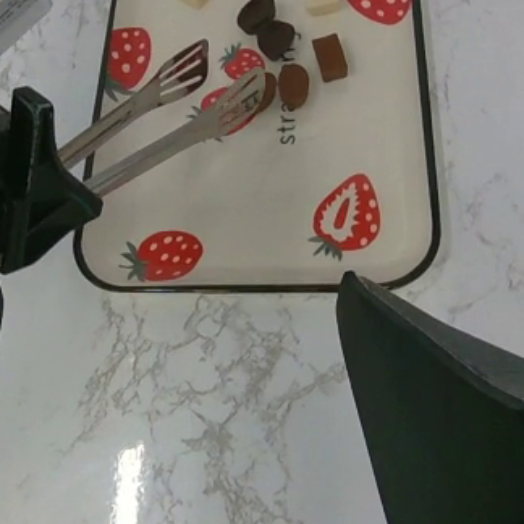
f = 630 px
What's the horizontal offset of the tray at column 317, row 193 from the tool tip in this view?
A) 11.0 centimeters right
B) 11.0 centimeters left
A
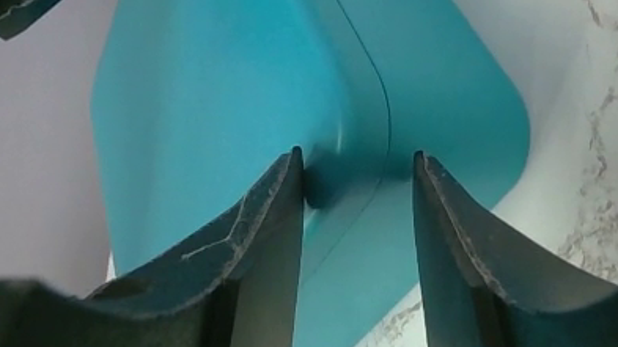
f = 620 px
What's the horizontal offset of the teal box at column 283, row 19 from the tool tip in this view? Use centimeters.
2.0 centimeters left.
